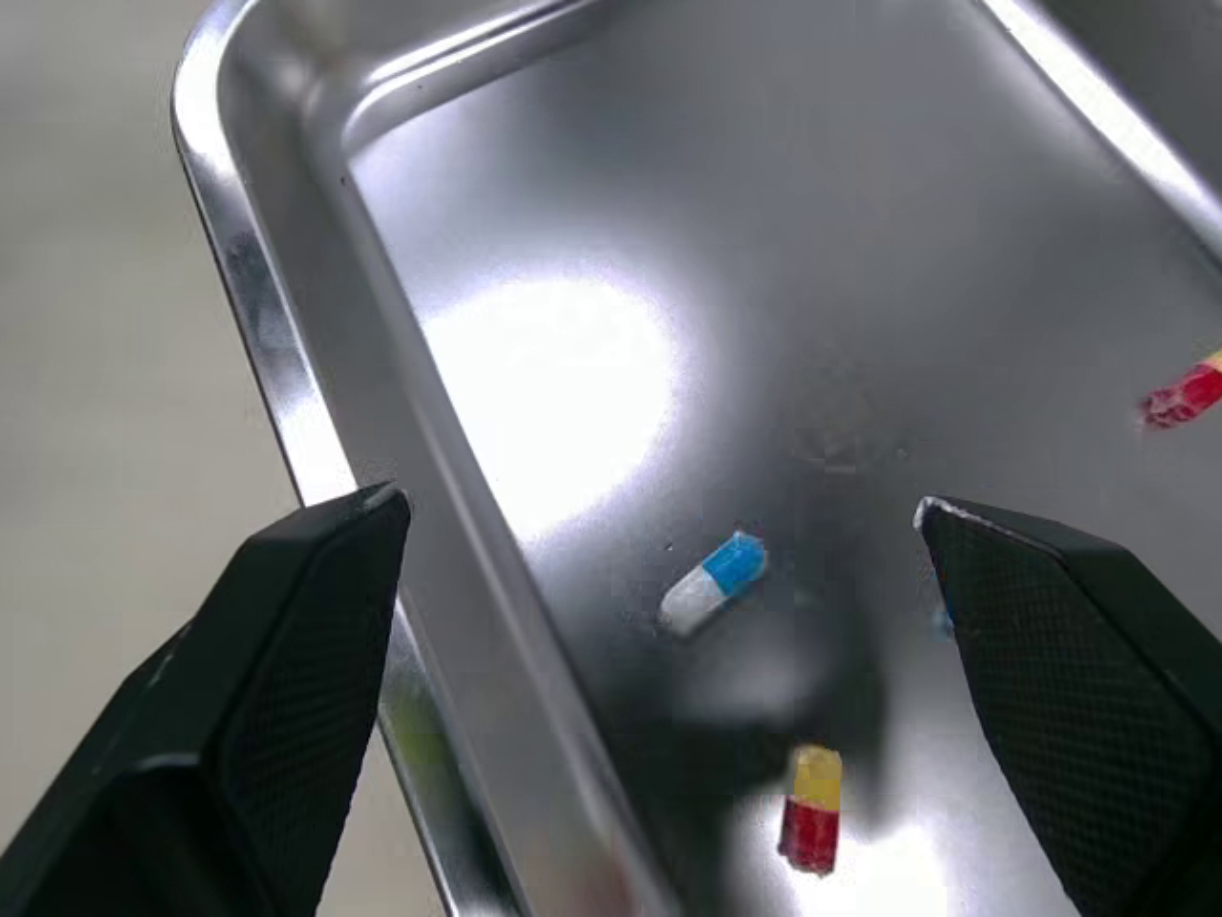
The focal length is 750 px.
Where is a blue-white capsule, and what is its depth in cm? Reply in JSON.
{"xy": [736, 564], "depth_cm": 14.5}
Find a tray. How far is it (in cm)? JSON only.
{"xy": [638, 277], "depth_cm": 16.8}
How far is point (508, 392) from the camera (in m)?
0.161
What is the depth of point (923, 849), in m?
0.130
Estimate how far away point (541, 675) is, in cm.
13.6
